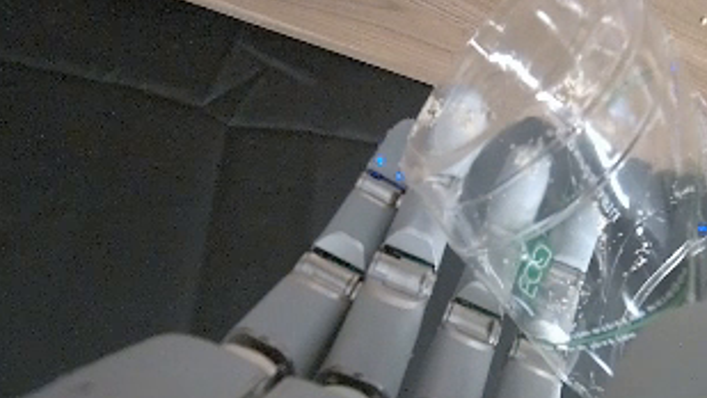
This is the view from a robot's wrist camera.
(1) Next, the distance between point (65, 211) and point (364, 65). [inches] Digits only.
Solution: 13.1
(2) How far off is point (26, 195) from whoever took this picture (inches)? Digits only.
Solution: 22.4
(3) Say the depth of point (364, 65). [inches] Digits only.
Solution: 26.0
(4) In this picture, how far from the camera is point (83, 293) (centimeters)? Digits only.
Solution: 53.3
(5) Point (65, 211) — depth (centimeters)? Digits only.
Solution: 56.5
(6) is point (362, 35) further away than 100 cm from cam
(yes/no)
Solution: No.
